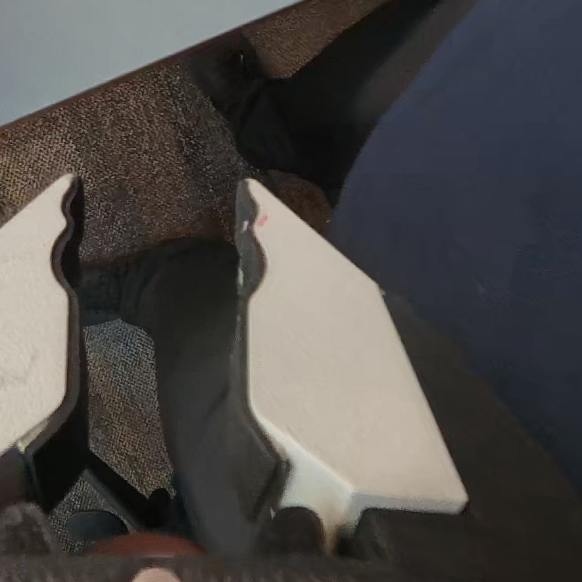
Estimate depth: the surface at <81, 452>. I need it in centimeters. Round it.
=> around 8 centimeters
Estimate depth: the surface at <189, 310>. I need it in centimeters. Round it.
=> around 50 centimeters
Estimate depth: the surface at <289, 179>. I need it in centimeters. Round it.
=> around 98 centimeters
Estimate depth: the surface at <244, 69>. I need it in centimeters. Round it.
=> around 88 centimeters
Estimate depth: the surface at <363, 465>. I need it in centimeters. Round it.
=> around 7 centimeters
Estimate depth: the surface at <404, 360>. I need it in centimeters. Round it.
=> around 9 centimeters
